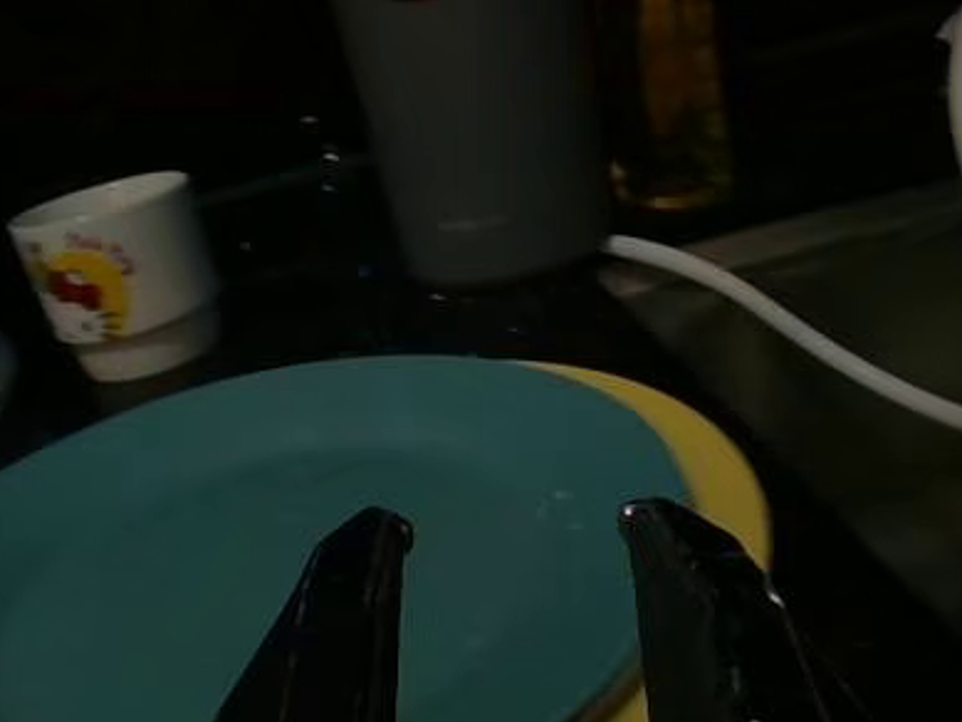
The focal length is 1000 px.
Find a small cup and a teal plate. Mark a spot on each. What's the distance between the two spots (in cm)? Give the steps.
Small cup: pixel (110, 250), depth ≈ 43.2 cm
Teal plate: pixel (1, 705), depth ≈ 23.3 cm
Offset in the image plane ≈ 14.3 cm
Depth offset = 43.2 − 23.3 = 19.9 cm
Straight-line distance = √(offset in the image plane² + depth offset²) = √(14.3² + 19.9²) = 24.5 cm
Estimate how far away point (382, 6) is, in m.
0.42
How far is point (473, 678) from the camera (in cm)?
20.4
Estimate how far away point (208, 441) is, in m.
0.33
